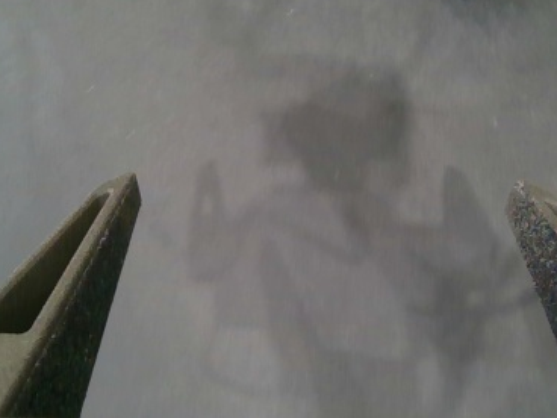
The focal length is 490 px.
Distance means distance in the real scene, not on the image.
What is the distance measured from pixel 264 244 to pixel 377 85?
0.268 ft

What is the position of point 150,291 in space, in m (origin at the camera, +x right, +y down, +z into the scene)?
(-0.058, 0.037, 0.223)

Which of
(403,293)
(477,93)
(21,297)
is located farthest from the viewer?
(403,293)

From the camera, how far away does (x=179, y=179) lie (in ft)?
0.691

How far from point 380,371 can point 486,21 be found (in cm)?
15.5

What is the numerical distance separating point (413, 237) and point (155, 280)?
0.116m

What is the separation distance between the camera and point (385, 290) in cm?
21.5

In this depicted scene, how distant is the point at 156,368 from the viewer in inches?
9.11

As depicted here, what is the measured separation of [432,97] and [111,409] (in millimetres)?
205

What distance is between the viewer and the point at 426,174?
0.203 m

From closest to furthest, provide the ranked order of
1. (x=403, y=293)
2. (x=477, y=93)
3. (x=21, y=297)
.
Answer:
(x=21, y=297) < (x=477, y=93) < (x=403, y=293)

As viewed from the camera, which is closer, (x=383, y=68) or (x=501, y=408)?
(x=383, y=68)

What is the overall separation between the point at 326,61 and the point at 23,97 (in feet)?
0.420

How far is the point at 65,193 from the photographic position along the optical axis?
0.706ft

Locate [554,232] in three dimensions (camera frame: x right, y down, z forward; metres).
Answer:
(0.058, 0.005, 0.102)

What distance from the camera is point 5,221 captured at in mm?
220

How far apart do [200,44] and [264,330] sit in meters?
0.127

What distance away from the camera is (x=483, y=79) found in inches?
7.60

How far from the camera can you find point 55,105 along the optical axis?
0.207 m

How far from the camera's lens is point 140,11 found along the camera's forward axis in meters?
0.197

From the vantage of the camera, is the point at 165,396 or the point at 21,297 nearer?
the point at 21,297

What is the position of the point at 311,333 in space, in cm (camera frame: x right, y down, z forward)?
(1.5, 5.6, 22.2)
